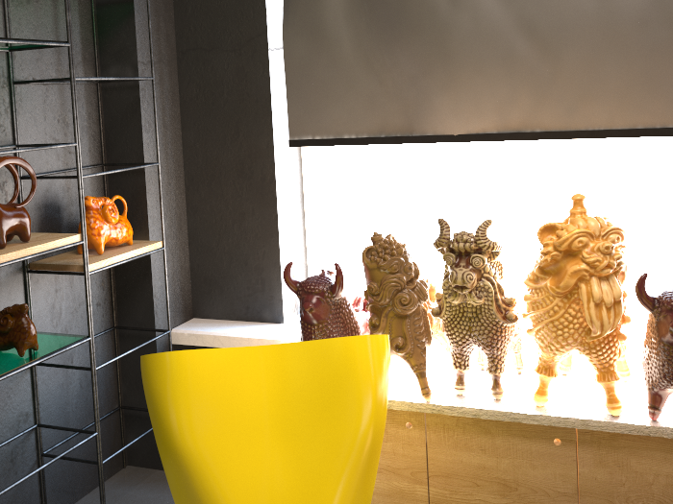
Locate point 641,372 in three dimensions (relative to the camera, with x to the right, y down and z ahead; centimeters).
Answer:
(101, 39, 294)

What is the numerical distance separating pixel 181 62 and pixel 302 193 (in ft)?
2.55

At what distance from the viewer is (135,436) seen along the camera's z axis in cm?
361

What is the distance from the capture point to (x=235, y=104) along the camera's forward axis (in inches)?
137

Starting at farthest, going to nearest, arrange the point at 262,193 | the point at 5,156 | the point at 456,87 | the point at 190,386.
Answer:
the point at 262,193 → the point at 456,87 → the point at 5,156 → the point at 190,386

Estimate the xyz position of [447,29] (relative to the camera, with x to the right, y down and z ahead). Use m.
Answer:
(0.41, -0.82, 3.09)

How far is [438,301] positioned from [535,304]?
327mm

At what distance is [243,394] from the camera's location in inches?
86.1

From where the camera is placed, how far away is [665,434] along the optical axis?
249cm

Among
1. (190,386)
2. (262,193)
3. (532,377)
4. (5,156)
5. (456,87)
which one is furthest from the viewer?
(262,193)

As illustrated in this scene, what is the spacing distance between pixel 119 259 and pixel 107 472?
970mm

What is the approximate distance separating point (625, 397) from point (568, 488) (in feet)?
1.07

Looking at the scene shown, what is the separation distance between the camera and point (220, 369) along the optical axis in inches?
85.3

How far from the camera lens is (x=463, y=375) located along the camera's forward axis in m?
2.78

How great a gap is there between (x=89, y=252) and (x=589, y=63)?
6.36 ft

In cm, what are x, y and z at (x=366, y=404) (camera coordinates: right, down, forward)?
(7, 38, 218)

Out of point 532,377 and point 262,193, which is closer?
point 532,377

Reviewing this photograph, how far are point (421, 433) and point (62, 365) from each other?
127cm

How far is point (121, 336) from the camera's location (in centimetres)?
355

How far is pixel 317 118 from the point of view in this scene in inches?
133

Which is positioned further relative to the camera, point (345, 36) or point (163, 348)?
point (163, 348)

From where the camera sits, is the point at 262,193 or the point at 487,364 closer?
the point at 487,364

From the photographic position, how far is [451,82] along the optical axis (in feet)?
10.3
